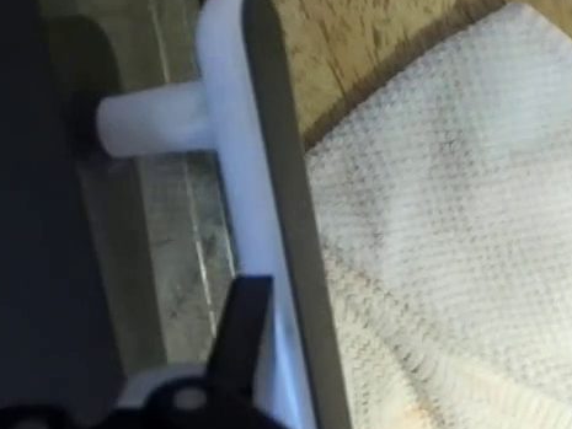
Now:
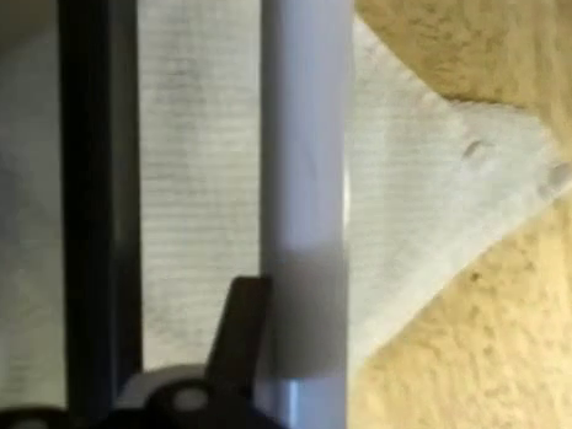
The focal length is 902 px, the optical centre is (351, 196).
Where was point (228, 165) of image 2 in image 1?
[499, 211]
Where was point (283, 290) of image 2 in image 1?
moved
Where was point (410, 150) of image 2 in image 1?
out of view
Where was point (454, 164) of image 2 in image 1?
out of view
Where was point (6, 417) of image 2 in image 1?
on the gripper
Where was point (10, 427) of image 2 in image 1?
on the gripper
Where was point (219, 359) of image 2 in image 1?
on the gripper
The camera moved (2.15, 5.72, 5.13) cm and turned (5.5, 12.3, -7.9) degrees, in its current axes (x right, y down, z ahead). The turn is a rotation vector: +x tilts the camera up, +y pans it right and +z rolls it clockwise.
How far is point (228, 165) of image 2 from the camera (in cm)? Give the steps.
In image 1: (499, 211)
Lens distortion: small
Corrected for the turn = (499, 211) rotated by (-5.5, -12.3, 7.9) degrees = (295, 304)
Shift in y = 304 - 165 = 139 px
Pixels from centre = 304 - 196 = 108 px
Depth = (focal length · move down - pixels from centre · move ahead) / shift = (902 · 5.72 - 108 · 5.13) / 139 = (5159.44 - 554.04) / 139 = 4605.4 / 139 = 33.1 cm
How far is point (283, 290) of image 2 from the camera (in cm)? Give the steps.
In image 1: it moved, so can't triangulate
Estimated depth ≈ 15.4 cm
